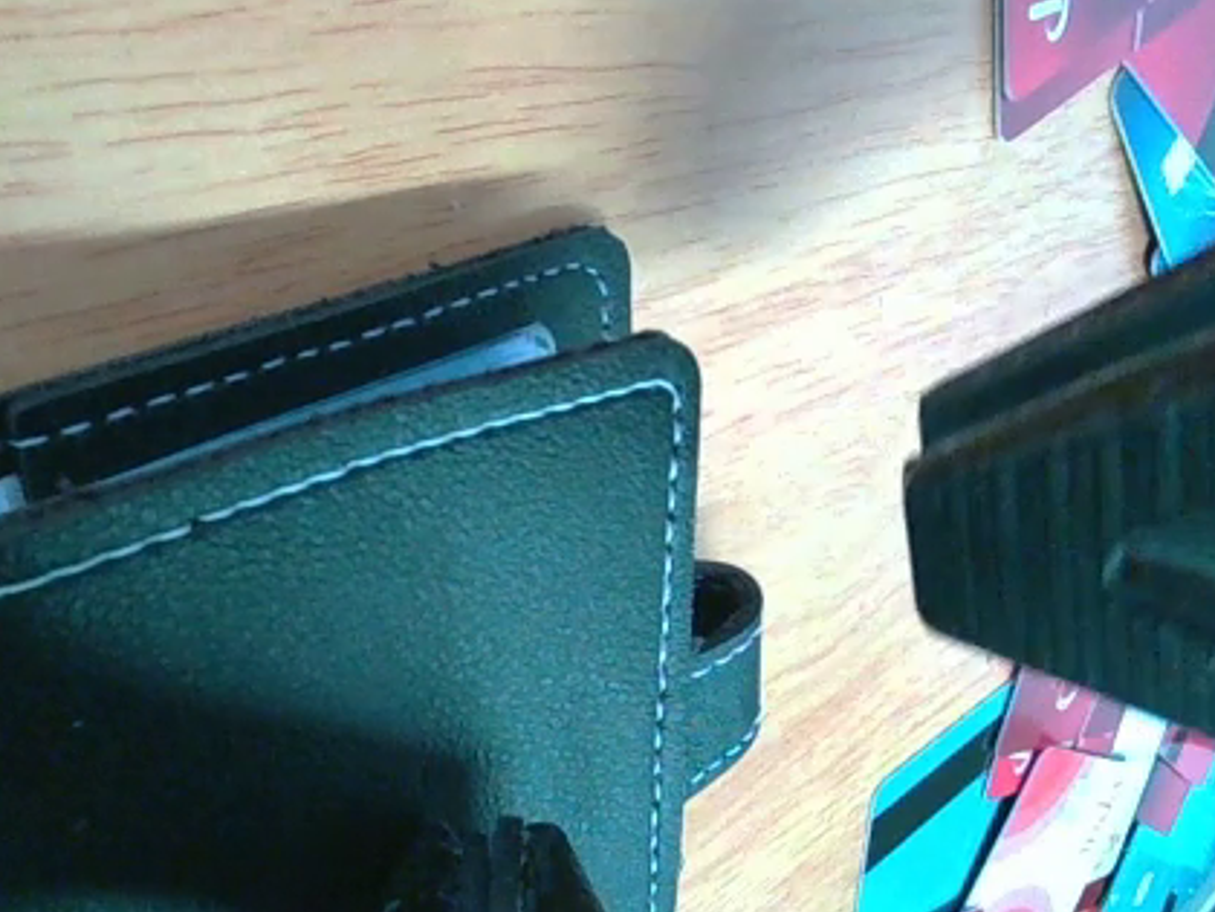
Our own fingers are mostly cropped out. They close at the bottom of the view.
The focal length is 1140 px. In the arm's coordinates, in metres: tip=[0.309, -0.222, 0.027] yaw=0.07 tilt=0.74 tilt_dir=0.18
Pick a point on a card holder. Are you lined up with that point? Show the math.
Card holder: at (99, 670)
Going straight down, the gripper lands at: (356, 784)
Offset right in the picture: about -0.029 m
Offset up in the picture: about 0.031 m
Picture right, in the arm's axes = (cos(yaw), sin(yaw)) = (cos(0.07), sin(0.07)) = (0.998, 0.070)
Picture up, in the arm's axes = (-sin(yaw), cos(yaw)) = (-0.070, 0.998)
Move = offset right * picture right + offset up * picture up = -0.029 * (0.998, 0.070) + 0.031 * (-0.070, 0.998) = (-0.031, 0.029) m
New position = tip + move = (0.309, -0.222) + (-0.031, 0.029) = (0.278, -0.193) m
Length of the move = sqrt((-0.031)^2 + 0.029^2) = 0.042 m
Lined up (within 0.02 m)? 0.042 >= 0.02, so no
